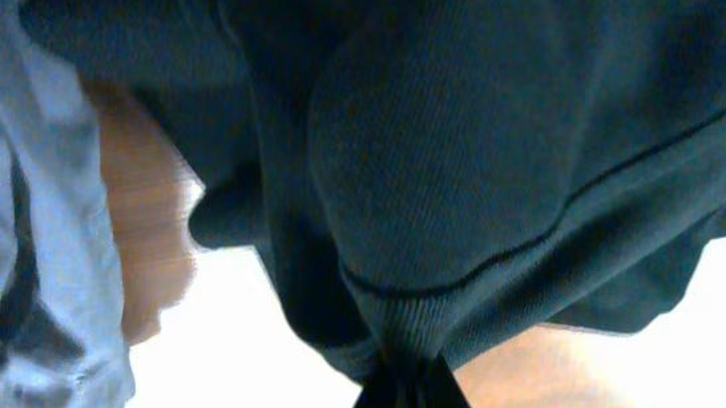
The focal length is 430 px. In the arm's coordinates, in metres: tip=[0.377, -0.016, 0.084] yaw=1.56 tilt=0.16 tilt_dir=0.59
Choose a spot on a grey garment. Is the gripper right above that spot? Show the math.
Grey garment: pixel (61, 380)
Where the gripper would land: (393, 168)
Gap right in the image ~ -0.120 m
Gap up in the image ~ -0.053 m
Image right, in the arm's axes = (cos(yaw), sin(yaw)) = (cos(1.56), sin(1.56)) = (0.011, 1.000)
Image up, in the arm's axes = (-sin(yaw), cos(yaw)) = (-1.000, 0.011)
Move = gap right * image right + gap up * image up = -0.120 * (0.011, 1.000) + (-0.053) * (-1.000, 0.011) = (0.052, -0.121) m
New position = tip + move = (0.377, -0.016) + (0.052, -0.121) = (0.429, -0.137) m
Length of the move = sqrt(0.052**2 + (-0.121)**2) = 0.132 m
Lined up (within 0.02 m)? 0.132 >= 0.02, so no
